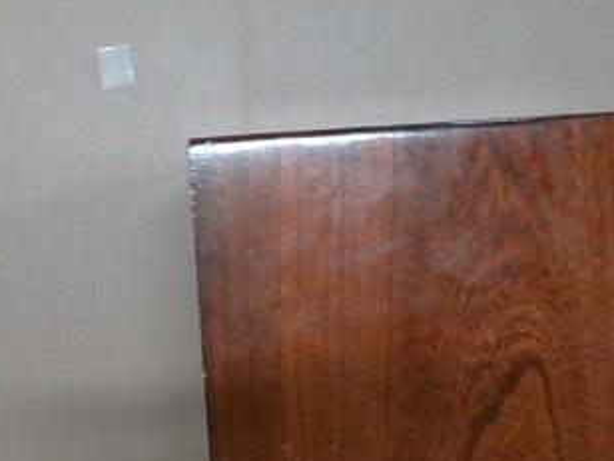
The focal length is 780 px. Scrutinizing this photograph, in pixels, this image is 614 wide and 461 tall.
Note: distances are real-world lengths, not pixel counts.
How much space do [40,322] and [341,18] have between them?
12.36 inches

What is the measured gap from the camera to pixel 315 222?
370 mm

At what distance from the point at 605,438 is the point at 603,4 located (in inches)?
13.51

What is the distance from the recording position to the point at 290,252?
0.368 m

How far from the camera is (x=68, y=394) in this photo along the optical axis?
0.558m

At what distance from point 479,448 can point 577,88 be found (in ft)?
1.049

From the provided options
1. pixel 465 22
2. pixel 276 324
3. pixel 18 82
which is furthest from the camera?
pixel 465 22

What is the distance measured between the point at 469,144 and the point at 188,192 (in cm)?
24.9

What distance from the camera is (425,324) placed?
1.237 feet

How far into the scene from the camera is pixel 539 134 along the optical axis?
1.253 ft

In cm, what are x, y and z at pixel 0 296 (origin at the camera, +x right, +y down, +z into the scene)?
(-22.8, 4.9, 55.1)

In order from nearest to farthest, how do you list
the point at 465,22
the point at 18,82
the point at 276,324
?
the point at 276,324 → the point at 18,82 → the point at 465,22

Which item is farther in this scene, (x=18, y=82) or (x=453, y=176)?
(x=18, y=82)

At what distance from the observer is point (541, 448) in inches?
15.18

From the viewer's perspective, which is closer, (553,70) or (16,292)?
(16,292)

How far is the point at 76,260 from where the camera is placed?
55.8cm

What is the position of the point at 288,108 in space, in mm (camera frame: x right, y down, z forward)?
(-15, -88, 573)

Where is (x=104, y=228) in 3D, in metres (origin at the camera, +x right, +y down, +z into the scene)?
(-0.150, -0.002, 0.560)

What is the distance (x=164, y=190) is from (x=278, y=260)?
0.221 m

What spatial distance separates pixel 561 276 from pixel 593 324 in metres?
0.028

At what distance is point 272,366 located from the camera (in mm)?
369

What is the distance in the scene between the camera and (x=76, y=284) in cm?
55.8

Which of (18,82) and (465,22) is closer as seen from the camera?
(18,82)
